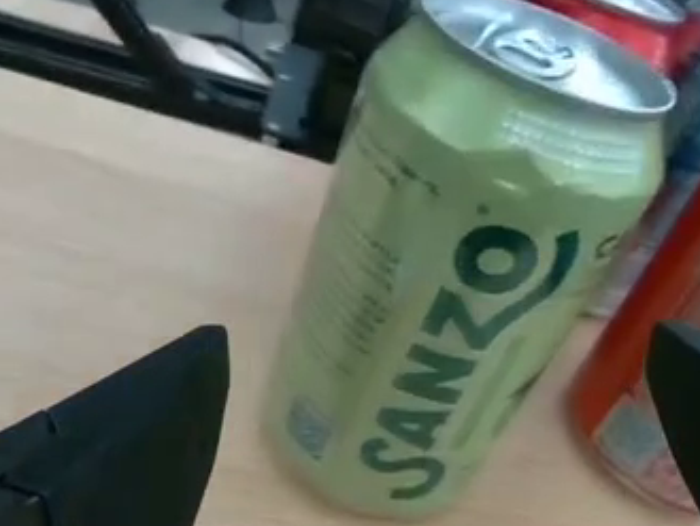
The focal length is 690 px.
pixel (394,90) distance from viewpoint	13.2 cm
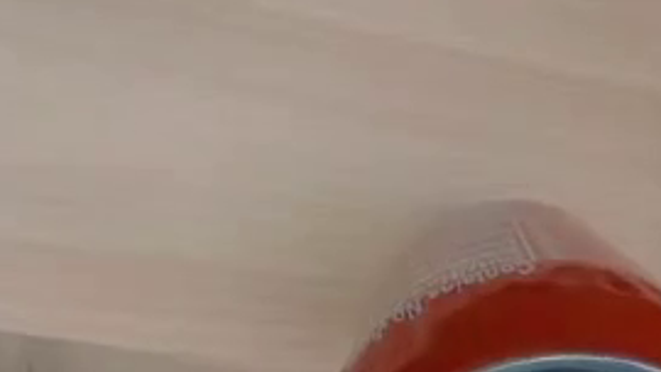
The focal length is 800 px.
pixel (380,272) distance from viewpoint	21.7 cm
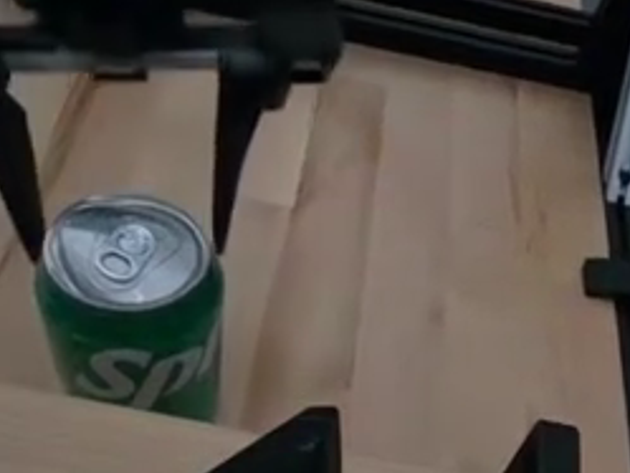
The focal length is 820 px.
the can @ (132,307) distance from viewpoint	28.5 cm
